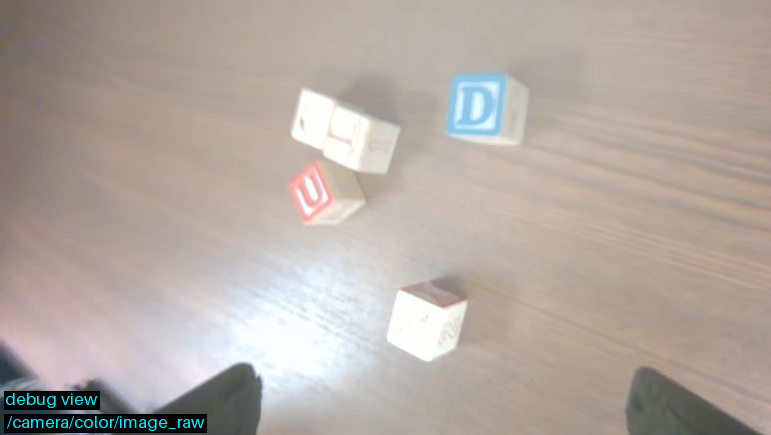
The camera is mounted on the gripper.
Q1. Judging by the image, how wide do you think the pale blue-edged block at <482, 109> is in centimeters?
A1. 4.0

